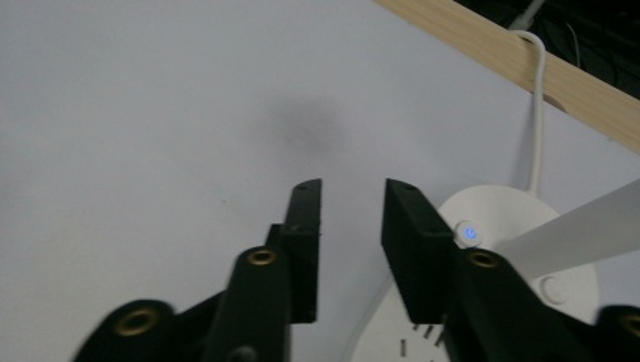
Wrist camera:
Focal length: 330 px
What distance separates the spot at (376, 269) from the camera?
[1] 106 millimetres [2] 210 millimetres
[2]
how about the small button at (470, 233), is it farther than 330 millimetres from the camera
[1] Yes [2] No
[2]
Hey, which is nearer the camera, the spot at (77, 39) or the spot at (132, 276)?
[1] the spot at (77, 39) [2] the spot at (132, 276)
[2]
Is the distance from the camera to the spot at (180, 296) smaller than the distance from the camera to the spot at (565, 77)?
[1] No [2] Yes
[2]
